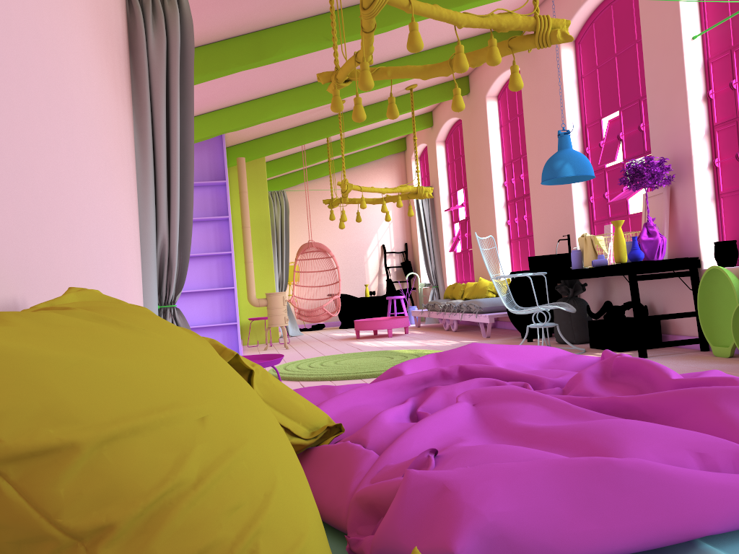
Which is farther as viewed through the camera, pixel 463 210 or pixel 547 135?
pixel 463 210

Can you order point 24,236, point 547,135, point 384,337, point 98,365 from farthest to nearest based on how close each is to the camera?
point 384,337 → point 547,135 → point 24,236 → point 98,365

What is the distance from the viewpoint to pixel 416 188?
9.78 m

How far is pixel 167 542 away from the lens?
823 mm

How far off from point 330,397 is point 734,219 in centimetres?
461

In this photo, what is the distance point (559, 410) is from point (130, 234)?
258 cm

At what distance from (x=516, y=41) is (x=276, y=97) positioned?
13.5ft

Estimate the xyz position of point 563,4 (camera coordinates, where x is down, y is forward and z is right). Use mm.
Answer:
(-3254, 7443, 2253)

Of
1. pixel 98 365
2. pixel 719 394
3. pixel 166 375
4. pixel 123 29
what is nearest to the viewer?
pixel 98 365

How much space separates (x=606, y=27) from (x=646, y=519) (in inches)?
277

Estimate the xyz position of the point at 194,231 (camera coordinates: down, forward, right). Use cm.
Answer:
(-70, 859, -235)

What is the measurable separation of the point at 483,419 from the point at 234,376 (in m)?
0.81

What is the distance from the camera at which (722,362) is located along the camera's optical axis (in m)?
4.82

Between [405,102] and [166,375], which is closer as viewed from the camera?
[166,375]

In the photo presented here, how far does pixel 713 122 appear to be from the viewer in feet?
18.3

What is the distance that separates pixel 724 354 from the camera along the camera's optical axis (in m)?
5.06

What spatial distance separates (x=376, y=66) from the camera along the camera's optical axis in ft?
26.5

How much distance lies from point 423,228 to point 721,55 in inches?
295

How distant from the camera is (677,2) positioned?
5598 mm

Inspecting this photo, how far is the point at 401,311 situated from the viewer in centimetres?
1321

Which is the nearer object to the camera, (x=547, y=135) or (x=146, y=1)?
(x=146, y=1)

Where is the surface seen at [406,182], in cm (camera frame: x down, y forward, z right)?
(-233, 1460, 85)

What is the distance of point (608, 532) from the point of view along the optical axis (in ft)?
3.66
